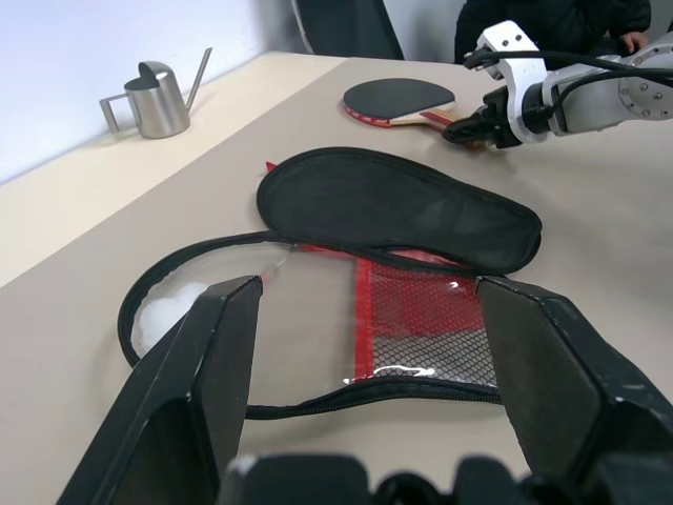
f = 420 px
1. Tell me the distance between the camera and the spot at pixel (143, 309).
The depth is 291 mm.
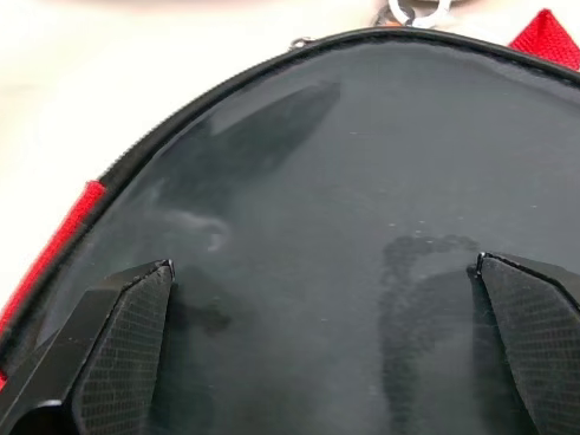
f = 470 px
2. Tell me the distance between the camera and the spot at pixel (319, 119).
The depth is 123 mm.
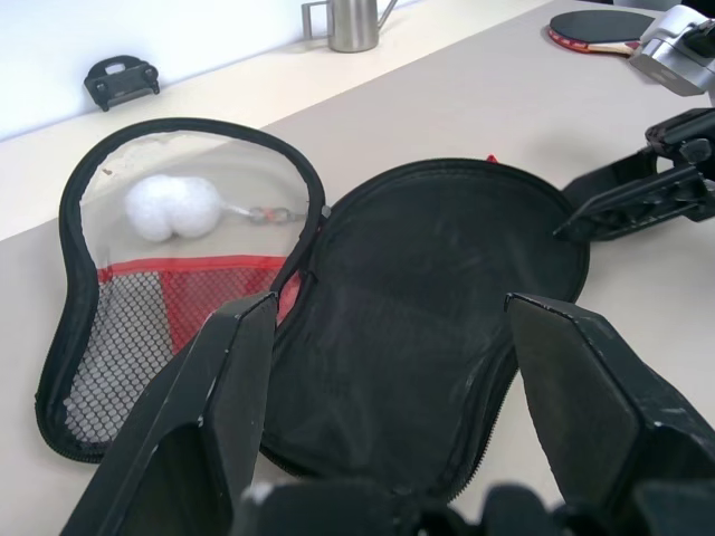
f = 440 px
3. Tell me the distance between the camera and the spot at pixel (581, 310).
The depth is 81 mm.
